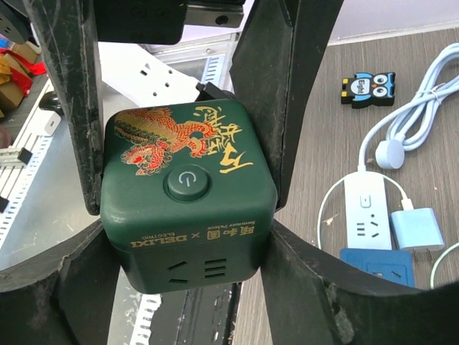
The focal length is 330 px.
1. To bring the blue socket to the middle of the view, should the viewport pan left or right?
right
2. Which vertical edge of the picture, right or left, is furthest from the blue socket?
left
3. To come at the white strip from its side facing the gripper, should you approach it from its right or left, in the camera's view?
left
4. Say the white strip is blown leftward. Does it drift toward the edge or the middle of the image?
the middle
